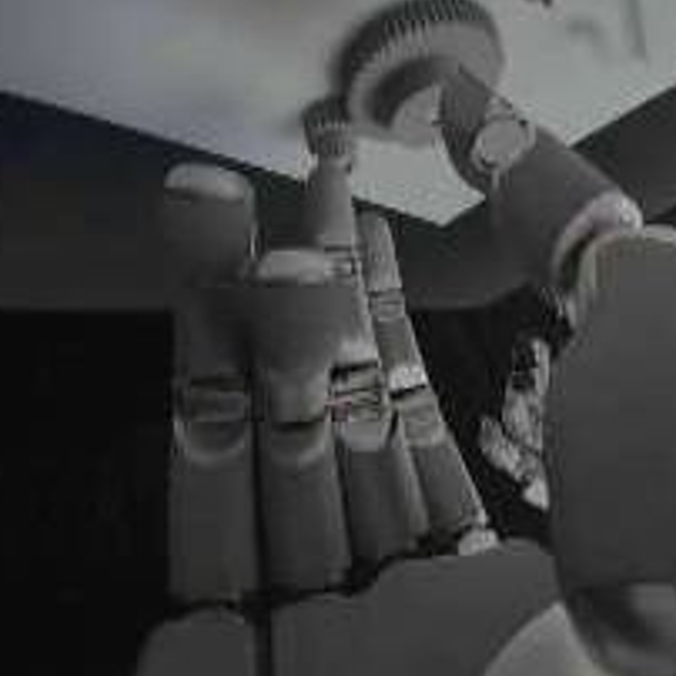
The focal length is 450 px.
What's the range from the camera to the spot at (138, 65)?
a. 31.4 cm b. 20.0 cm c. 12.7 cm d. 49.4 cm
c
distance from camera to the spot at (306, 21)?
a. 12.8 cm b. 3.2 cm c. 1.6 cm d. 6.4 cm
a
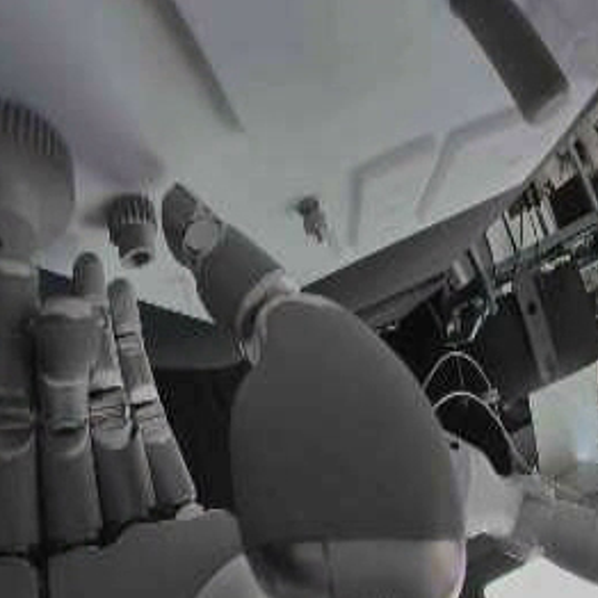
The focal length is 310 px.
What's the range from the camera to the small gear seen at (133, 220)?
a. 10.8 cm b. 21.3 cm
a
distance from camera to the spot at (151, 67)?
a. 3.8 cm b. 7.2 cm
b
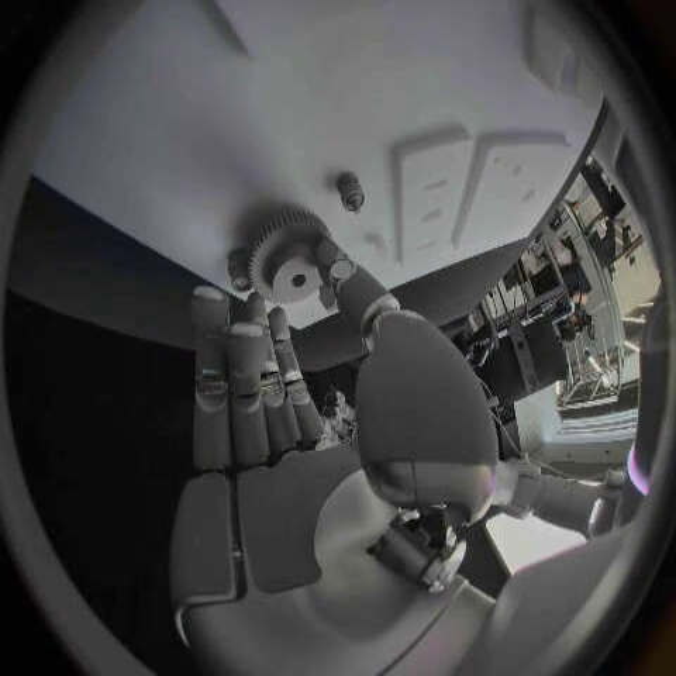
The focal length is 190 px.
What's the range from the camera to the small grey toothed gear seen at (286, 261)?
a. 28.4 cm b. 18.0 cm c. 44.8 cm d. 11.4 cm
d
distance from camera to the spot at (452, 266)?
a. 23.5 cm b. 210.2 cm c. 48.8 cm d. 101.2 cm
a
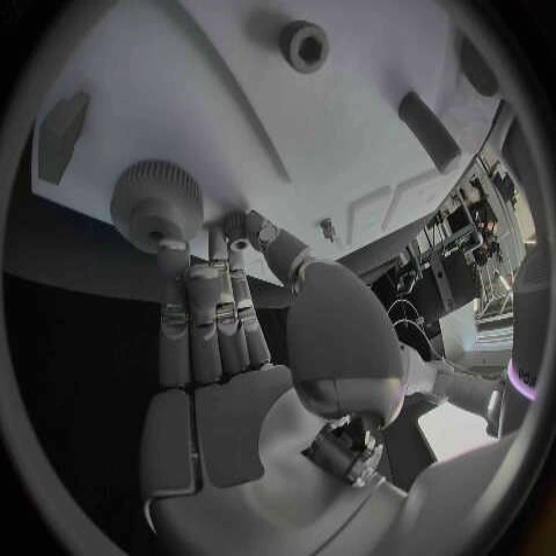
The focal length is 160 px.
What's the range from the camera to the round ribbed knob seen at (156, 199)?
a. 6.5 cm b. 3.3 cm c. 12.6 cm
a
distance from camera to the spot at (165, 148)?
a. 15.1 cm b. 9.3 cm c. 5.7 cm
c
